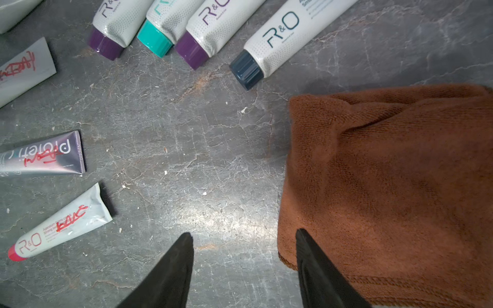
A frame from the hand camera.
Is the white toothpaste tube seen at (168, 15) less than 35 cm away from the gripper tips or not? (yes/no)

yes

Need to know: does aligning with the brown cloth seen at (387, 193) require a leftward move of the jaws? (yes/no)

no

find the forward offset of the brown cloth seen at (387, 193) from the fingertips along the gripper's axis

1.6 in

